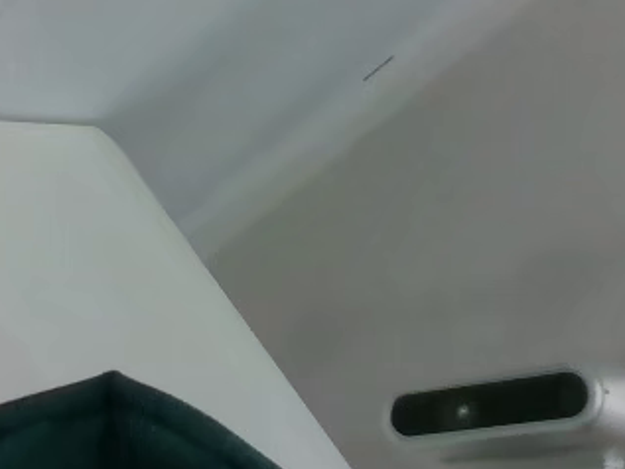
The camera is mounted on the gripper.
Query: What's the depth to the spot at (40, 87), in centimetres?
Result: about 73.4 centimetres
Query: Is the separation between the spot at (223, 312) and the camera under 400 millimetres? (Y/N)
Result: N
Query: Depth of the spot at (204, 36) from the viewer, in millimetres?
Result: about 839 millimetres
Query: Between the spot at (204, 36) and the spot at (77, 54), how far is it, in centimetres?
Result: about 13.6 centimetres
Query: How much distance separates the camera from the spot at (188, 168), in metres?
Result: about 1.137 metres
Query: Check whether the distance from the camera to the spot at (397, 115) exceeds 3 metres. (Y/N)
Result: N
